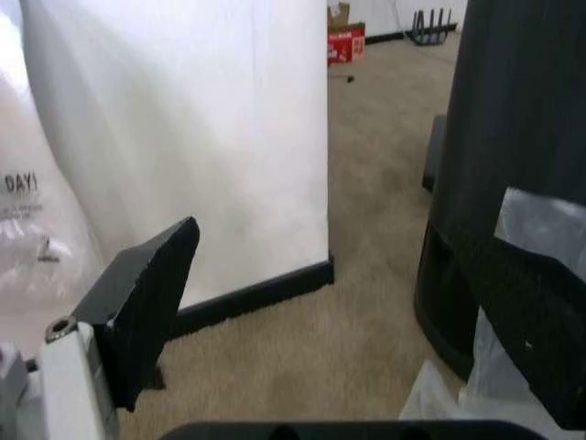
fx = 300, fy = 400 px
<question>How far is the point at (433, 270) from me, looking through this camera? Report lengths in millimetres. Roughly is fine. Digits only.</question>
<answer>516</answer>
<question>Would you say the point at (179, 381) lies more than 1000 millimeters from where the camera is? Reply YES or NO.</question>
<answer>NO.</answer>
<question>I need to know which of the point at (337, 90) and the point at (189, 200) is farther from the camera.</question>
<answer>point at (337, 90)</answer>
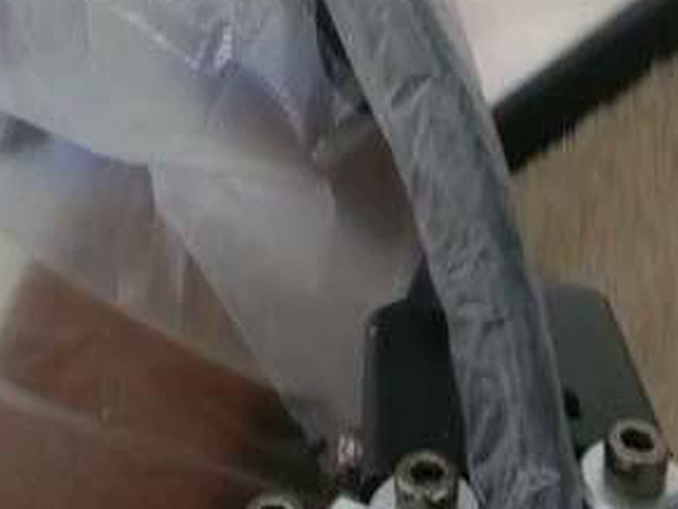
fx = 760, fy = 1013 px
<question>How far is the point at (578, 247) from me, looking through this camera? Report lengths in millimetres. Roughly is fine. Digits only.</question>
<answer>492</answer>
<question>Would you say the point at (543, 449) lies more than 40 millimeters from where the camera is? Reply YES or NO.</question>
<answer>YES.</answer>
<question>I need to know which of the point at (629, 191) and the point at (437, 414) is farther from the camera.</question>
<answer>point at (629, 191)</answer>
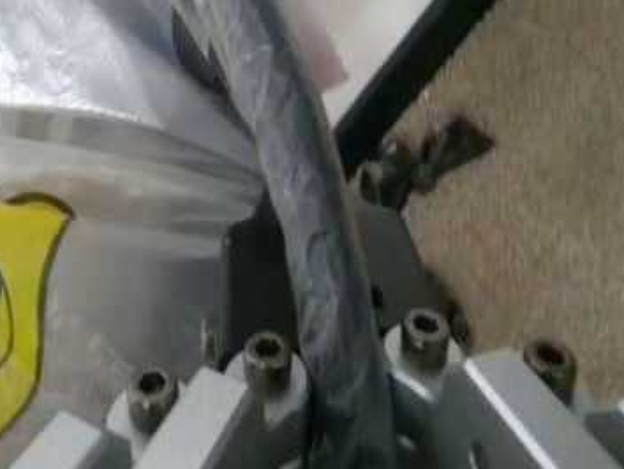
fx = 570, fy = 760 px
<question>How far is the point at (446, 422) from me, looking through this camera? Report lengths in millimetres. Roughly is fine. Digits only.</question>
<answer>86</answer>
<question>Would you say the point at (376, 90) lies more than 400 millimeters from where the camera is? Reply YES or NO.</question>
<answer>YES.</answer>
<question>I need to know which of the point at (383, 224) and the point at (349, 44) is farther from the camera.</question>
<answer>point at (349, 44)</answer>
